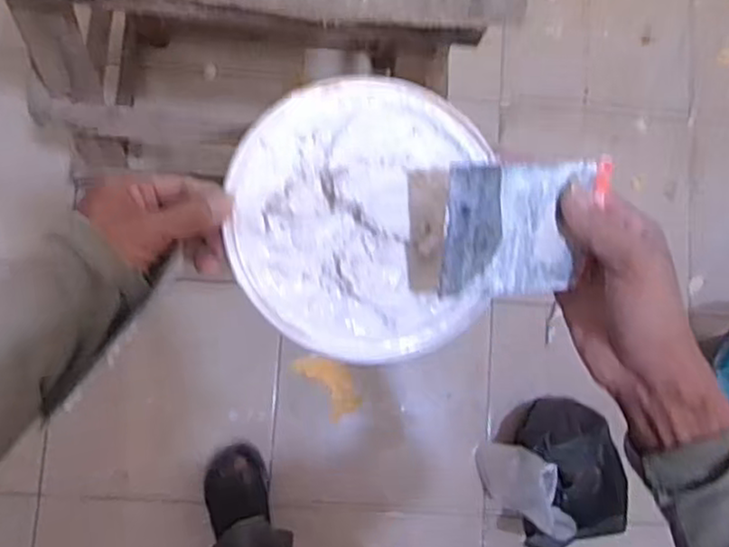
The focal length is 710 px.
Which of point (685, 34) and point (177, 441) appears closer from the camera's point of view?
point (177, 441)

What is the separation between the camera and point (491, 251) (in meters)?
0.404

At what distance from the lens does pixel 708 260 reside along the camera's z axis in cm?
141.2

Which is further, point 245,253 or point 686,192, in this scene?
point 686,192

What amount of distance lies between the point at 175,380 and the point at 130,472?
189 millimetres

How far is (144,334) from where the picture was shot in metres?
1.322

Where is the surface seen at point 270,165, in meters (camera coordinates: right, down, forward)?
(-0.060, -0.068, 0.446)

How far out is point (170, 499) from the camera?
132.5 centimetres

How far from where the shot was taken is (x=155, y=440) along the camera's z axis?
133.0cm

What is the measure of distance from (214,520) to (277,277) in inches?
35.51

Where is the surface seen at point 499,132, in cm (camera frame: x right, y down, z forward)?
(27.3, -28.6, 142.7)

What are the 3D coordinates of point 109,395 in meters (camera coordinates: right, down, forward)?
(-0.476, 0.228, 1.319)

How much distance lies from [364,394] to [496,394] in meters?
0.257

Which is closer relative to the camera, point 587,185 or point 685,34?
point 587,185

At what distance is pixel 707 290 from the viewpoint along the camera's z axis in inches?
55.64

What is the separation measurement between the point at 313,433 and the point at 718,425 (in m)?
0.997

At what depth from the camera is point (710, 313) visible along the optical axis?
1420 millimetres

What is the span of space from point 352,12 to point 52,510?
1.137 meters

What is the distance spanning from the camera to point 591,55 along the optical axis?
4.797 ft

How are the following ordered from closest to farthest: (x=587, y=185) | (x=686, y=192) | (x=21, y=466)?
(x=587, y=185) → (x=21, y=466) → (x=686, y=192)

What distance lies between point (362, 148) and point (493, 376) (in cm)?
99.5

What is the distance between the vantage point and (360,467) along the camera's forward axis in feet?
4.385

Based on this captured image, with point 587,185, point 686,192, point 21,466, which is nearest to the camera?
point 587,185
